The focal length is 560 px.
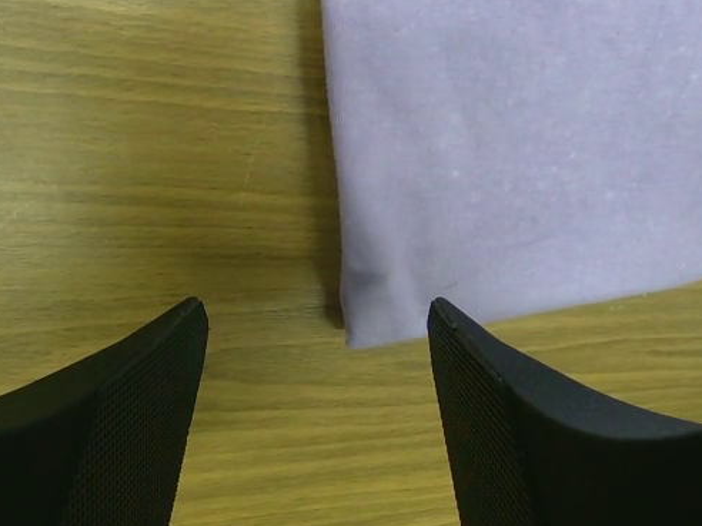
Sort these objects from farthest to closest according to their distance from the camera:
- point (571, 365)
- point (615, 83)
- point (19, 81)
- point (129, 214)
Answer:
point (571, 365) > point (615, 83) > point (129, 214) > point (19, 81)

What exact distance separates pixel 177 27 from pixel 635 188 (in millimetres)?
157

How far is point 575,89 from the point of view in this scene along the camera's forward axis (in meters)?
0.174

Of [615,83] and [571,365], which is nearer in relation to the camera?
[615,83]

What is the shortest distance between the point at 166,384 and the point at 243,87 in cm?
8.0

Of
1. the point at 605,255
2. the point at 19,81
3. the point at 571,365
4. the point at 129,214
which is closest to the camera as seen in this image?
the point at 19,81

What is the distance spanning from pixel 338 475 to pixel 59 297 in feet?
0.393

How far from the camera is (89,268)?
0.510 feet

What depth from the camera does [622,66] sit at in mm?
174

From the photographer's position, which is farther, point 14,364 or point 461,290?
point 461,290

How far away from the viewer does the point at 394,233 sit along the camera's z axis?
0.567 feet

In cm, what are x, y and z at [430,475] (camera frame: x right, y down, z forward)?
(3.2, 8.5, 22.8)

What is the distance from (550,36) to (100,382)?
0.153m

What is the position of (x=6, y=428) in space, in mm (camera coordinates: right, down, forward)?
(-41, 20, 66)

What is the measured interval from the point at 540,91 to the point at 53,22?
0.137m

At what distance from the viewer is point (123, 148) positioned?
0.478 ft

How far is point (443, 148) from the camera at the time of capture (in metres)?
0.169

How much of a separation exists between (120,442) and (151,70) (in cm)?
9.4

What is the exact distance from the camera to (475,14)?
15.8cm

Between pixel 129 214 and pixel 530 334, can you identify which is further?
pixel 530 334

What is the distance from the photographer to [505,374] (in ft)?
0.308

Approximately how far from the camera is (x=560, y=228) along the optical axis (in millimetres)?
190

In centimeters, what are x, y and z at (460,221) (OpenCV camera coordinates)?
(3.5, -1.3, 17.8)
